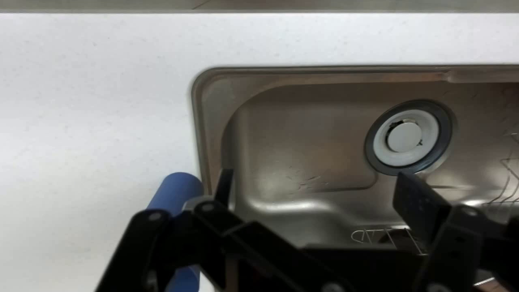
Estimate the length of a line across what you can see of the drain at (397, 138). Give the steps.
True span: about 19.2 cm
Endpoints: (365, 144), (451, 130)
Span in pixels = sqrt((451 - 365)^2 + (144 - 130)^2) = 87 px
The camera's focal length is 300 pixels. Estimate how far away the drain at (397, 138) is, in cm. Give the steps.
Distance = focal length * true span / span in pixels = 300 * 19.2 / 87 = 66.2 cm
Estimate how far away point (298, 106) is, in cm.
57.5
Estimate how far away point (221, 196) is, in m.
0.13
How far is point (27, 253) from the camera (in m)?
0.48
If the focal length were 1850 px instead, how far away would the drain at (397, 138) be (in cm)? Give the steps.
Distance = focal length * true span / span in pixels = 1850 * 19.2 / 87 = 408.3 cm
